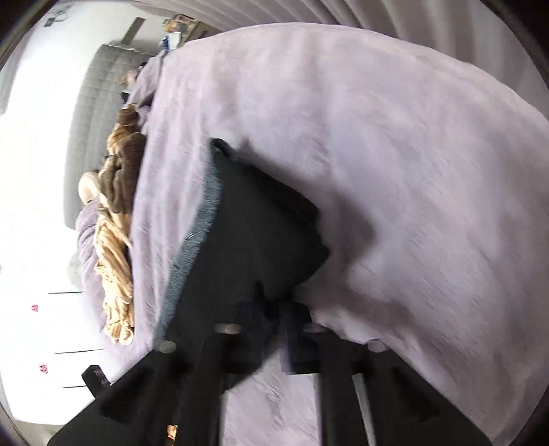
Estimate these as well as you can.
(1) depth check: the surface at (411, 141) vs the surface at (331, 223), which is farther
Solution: the surface at (331, 223)
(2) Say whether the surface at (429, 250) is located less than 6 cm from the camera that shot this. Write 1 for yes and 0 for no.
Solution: 0
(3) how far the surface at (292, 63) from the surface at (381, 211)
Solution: 14 cm
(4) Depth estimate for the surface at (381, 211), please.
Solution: 10 cm
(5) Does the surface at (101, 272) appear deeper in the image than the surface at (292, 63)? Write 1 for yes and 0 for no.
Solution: 1
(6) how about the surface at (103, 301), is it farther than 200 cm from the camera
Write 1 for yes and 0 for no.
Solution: 0
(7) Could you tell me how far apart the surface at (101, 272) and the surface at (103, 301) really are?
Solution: 21 cm
